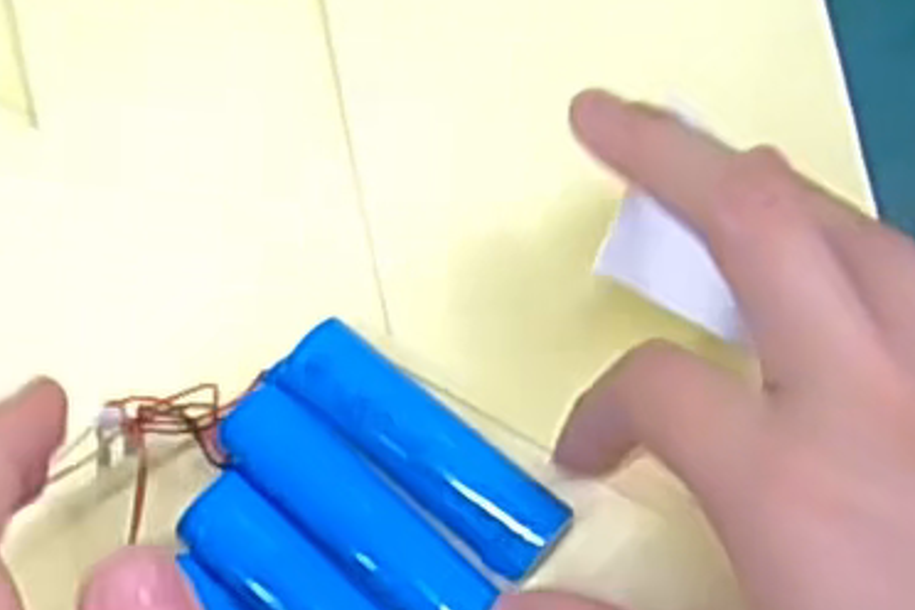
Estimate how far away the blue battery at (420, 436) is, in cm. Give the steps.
Edges: (295, 347), (549, 554)
Real size ≈ 6.8 cm
Apparent size = √((549 - 295)² + (554 - 347)²) = 328 px
Focal length ≈ 1430 px
Depth = focal length · real size / apparent size = 1430 · 6.8 / 328 = 29.6 cm
